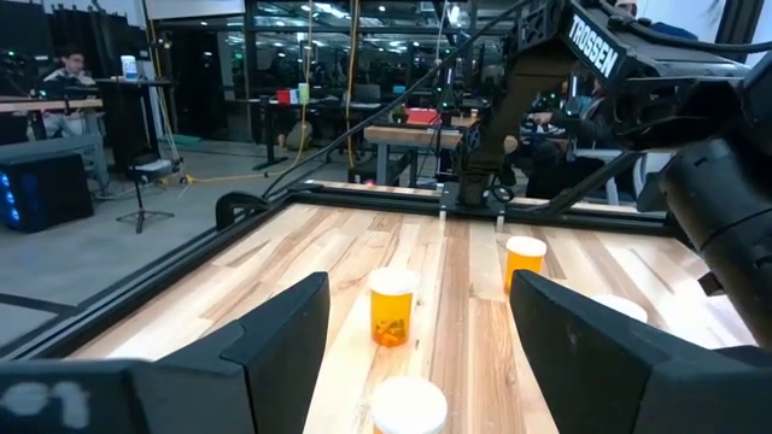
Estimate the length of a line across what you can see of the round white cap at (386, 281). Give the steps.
Physical size ≈ 4.9 cm
Edge pixels: (368, 281), (419, 281)
Size in pixels = 419 − 368 = 51 px
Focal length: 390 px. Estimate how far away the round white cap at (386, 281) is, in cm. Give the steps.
Distance from the camera = focal length × physical size ÷ size in pixels = 390 × 4.9 ÷ 51 = 37.5 cm
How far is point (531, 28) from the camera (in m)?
0.427
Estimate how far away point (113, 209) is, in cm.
312.1
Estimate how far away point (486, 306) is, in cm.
46.6
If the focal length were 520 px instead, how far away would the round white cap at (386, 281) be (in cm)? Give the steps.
Distance from the camera = focal length × physical size ÷ size in pixels = 520 × 4.9 ÷ 51 = 50.0 cm
